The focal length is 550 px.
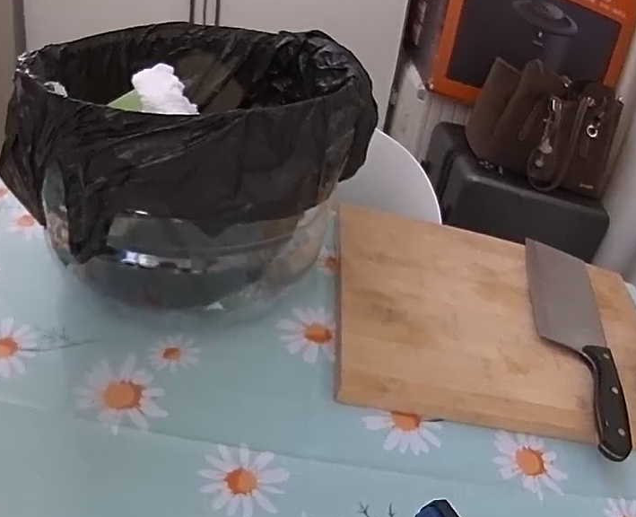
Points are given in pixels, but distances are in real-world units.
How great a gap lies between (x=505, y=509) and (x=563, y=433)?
94 mm

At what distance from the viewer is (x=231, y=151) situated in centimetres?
30.8

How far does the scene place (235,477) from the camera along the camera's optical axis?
31.9cm

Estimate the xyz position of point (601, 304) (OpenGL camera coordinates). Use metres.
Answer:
(0.308, -0.035, -0.539)

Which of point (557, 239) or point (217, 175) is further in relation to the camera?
point (557, 239)

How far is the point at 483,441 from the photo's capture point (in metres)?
0.385

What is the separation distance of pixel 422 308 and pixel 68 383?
291 millimetres

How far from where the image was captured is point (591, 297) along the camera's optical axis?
537mm

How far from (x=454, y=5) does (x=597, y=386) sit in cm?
88.7

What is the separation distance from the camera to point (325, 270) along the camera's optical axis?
19.94 inches

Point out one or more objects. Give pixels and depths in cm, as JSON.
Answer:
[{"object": "cleaver", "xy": [572, 336], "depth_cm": 47.1}, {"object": "wooden cutting board", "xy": [447, 327], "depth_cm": 45.2}]

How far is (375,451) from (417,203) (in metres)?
0.329

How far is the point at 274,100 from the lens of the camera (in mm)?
494

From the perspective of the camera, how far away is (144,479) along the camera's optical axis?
30.4 centimetres

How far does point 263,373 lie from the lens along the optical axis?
0.393 m

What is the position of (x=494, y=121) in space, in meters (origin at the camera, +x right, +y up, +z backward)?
(0.359, 0.278, -1.045)

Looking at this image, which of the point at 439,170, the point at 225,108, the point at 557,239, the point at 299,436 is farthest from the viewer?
the point at 439,170

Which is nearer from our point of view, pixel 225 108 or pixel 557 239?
pixel 225 108
